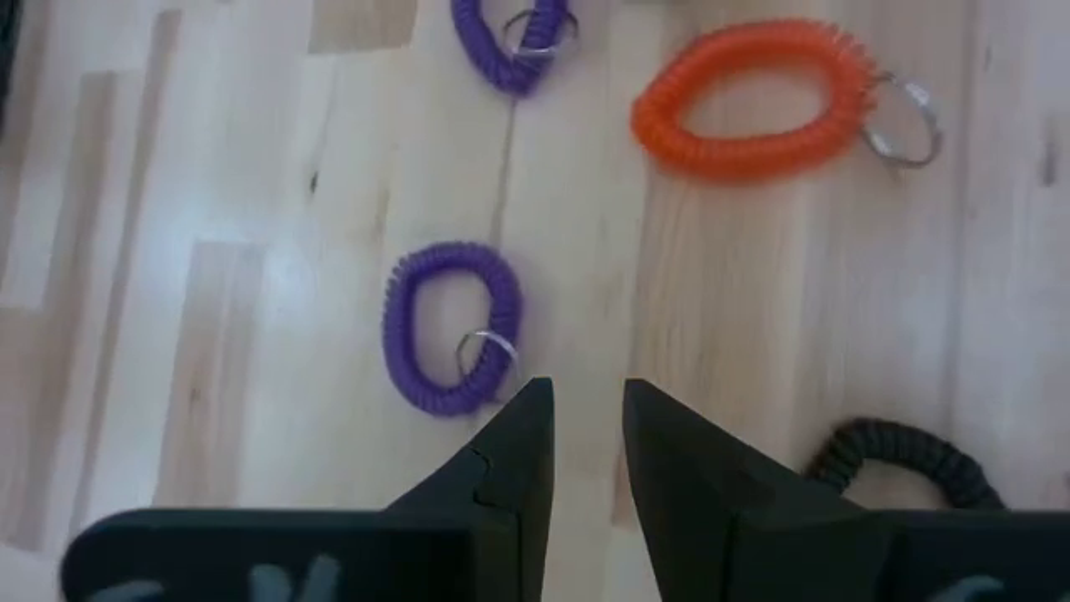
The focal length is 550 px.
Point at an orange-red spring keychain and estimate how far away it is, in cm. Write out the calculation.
Position in the image: (748, 47)
Endpoints: (633, 111), (920, 87)
Size in pixels = sqrt((920 - 633)**2 + (111 - 87)**2) = 288 px
Real size ~ 7.2 cm
Distance from the camera = focal length * real size / size in pixels = 550 * 7.2 / 288 = 13.8 cm
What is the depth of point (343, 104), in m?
0.20
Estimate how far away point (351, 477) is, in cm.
18.0
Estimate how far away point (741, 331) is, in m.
0.14
